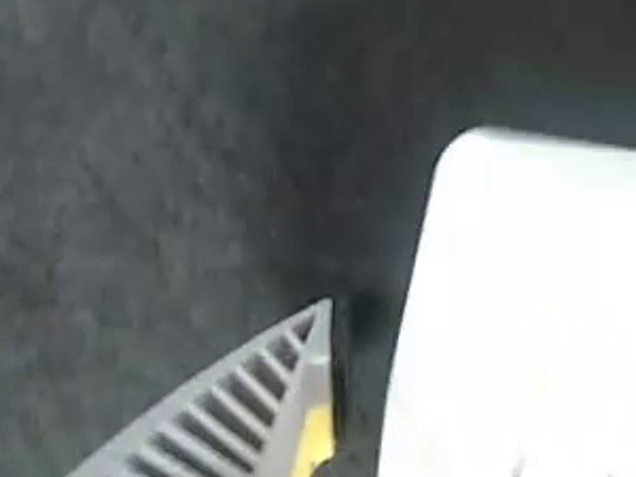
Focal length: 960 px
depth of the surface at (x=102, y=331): 12 cm.
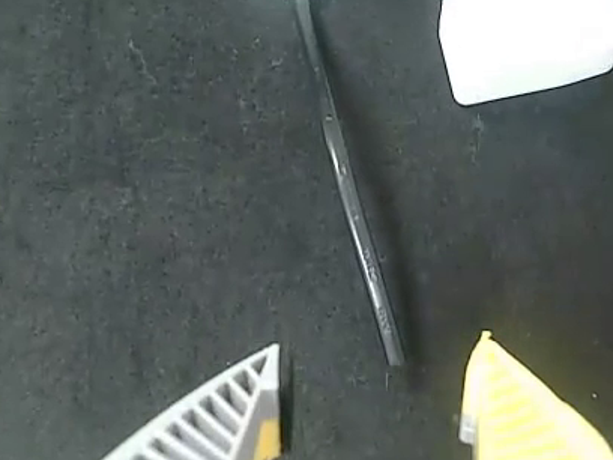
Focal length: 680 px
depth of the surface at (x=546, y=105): 21 cm.
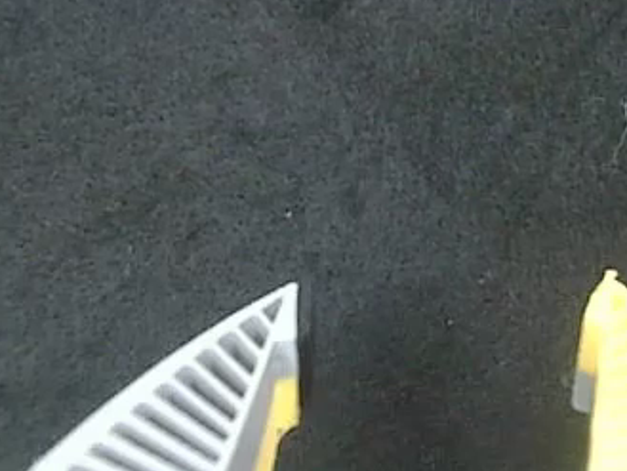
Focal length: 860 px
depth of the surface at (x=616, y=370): 12 cm.
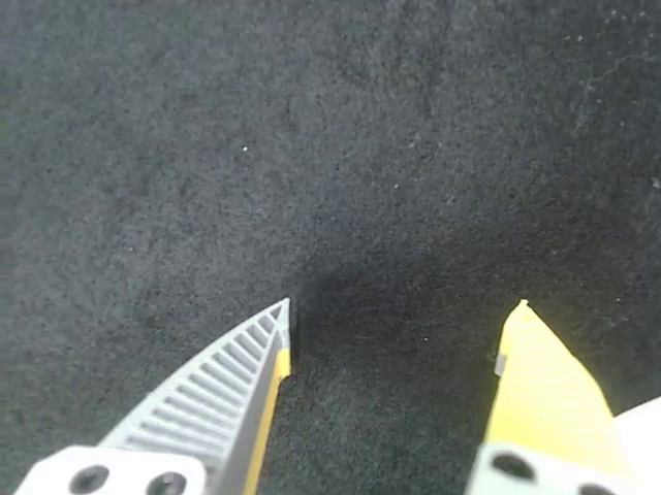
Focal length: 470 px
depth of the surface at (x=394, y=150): 13 cm.
